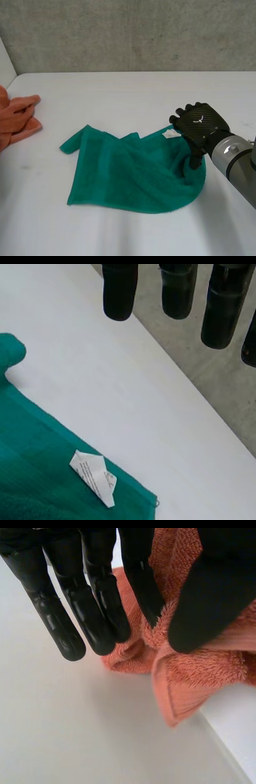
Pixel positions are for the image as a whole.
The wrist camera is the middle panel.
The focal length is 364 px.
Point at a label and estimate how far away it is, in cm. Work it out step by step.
Pixel: (95, 476)
Endpoints: (76, 450), (113, 491)
Size in pixels = √((113 − 76)² + (491 − 450)²) = 55 px
Real size ≈ 4.8 cm
Depth = focal length × real size ÷ size in pixels = 364 × 4.8 ÷ 55 = 31.8 cm
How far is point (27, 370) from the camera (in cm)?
36.8
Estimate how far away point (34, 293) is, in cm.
50.3
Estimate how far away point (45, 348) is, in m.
0.422
